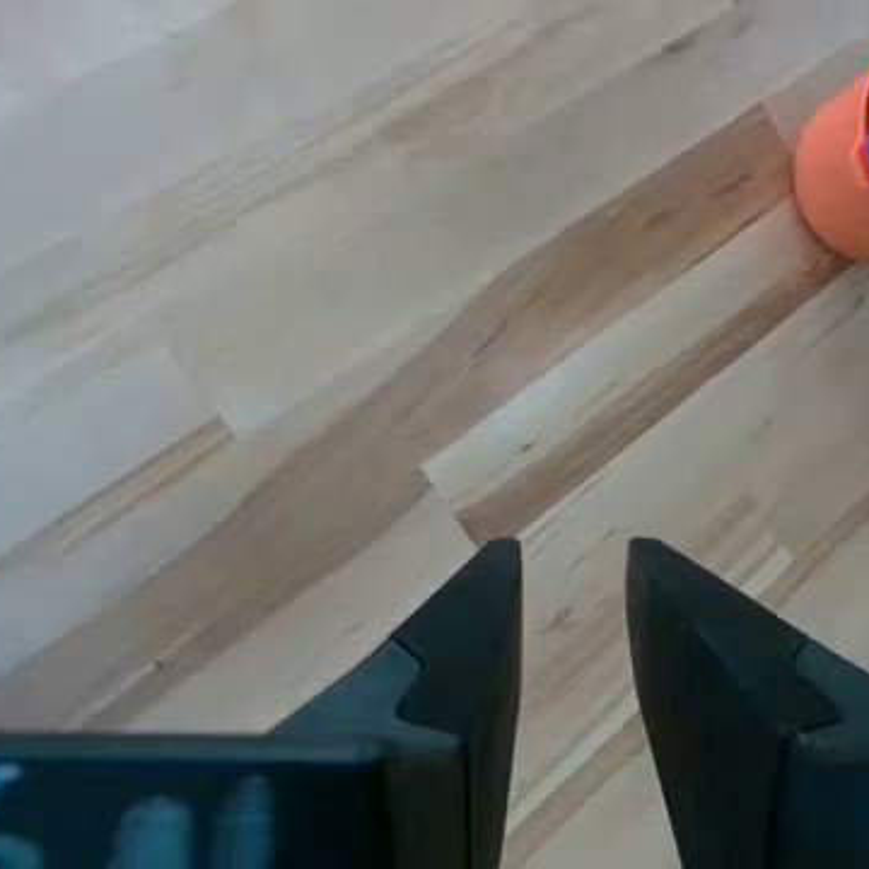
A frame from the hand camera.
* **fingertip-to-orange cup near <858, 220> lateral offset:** right 5.4 in
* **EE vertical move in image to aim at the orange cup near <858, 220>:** up
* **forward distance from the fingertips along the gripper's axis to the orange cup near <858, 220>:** 9.9 in
